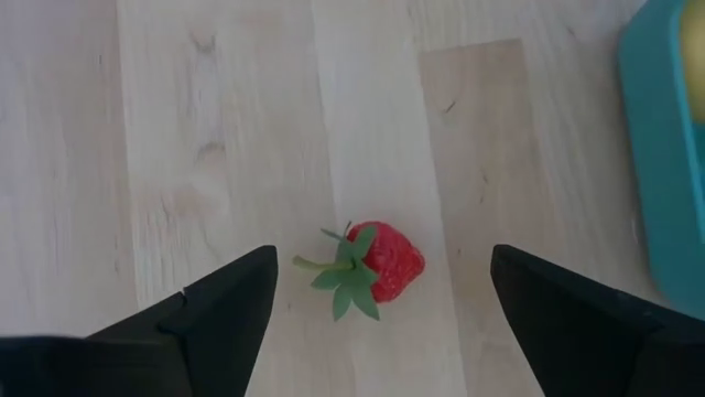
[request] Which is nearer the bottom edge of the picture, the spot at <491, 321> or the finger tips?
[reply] the spot at <491, 321>
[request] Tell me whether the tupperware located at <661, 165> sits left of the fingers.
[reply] nope
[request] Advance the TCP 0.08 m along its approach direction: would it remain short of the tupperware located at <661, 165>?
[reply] nope
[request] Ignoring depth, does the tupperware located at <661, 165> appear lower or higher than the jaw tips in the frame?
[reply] higher
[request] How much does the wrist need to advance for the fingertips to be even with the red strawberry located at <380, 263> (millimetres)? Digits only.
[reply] 16
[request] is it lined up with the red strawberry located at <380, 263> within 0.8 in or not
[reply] yep
